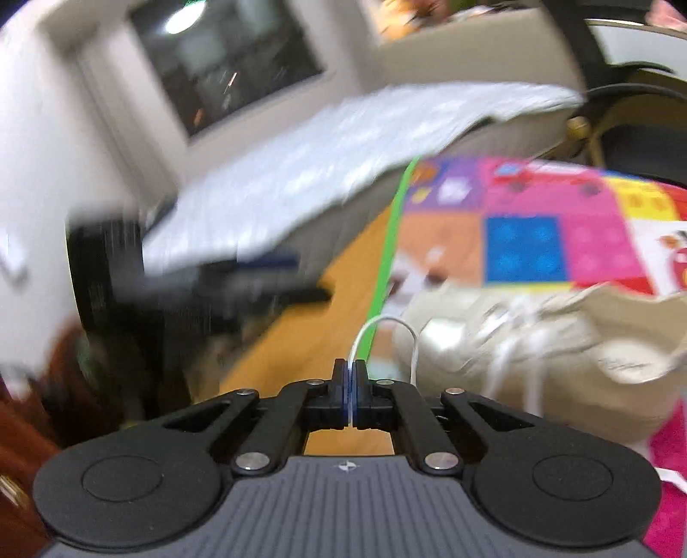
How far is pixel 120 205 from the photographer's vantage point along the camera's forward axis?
6.531 feet

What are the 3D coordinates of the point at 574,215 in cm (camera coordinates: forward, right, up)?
(30.3, 26.7, 9.2)

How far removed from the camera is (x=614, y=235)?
26.4 cm

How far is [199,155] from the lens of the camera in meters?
2.26

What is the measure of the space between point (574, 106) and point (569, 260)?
0.93 metres

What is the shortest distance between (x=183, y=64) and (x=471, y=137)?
257.7 cm

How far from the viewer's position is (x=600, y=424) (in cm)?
14.6

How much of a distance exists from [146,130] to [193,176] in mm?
595

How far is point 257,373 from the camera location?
0.35 metres

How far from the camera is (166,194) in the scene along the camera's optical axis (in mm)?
2213

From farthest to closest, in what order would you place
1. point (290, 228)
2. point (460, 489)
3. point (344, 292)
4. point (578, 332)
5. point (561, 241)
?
point (290, 228), point (344, 292), point (561, 241), point (578, 332), point (460, 489)

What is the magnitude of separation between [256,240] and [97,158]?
7.377ft

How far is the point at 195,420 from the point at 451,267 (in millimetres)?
308

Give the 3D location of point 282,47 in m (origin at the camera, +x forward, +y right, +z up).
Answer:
(2.161, -0.574, 2.162)

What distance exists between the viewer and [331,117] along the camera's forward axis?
5.066ft

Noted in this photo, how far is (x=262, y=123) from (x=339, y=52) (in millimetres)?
990

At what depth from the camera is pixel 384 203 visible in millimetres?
676

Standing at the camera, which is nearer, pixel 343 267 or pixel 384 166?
pixel 343 267

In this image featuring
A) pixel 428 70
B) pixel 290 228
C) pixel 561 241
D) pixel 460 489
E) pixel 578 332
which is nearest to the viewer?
pixel 460 489

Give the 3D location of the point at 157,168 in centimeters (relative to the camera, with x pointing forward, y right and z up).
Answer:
(210.7, -152.4, 100.5)

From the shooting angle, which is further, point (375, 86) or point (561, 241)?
point (375, 86)

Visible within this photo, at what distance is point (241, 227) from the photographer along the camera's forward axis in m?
0.74

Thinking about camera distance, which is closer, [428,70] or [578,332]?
[578,332]
